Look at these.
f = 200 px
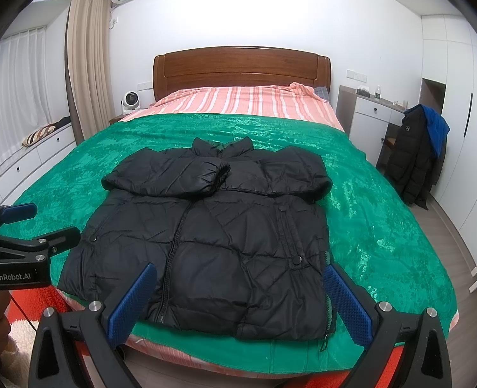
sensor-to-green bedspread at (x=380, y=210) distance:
41cm
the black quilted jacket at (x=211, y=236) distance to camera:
31cm
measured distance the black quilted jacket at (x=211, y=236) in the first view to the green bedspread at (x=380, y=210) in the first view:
43cm
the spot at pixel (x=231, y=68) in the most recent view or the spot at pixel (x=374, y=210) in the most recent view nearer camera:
the spot at pixel (x=374, y=210) in the most recent view
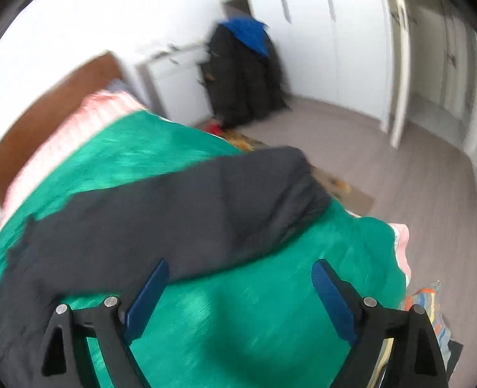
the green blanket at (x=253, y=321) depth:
14cm
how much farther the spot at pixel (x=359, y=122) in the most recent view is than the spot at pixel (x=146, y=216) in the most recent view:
105cm
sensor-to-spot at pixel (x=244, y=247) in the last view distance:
18cm
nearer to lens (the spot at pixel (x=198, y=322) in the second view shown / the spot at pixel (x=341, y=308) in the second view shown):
the spot at pixel (x=341, y=308) in the second view shown
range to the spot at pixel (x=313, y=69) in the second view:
131cm
